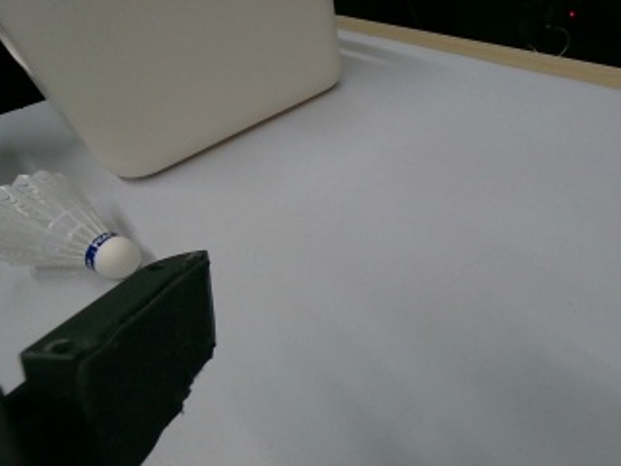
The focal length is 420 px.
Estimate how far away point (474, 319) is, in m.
0.210
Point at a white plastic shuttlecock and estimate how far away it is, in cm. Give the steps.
Location: (43, 230)
Edges: (56, 265), (68, 181)
Apparent span = √((68 - 56)² + (265 - 181)²) = 85 px
Real span ≈ 5.4 cm
Distance = focal length × real span / apparent span = 420 × 5.4 / 85 = 26.7 cm
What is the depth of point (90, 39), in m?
0.272
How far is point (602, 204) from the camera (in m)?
0.259
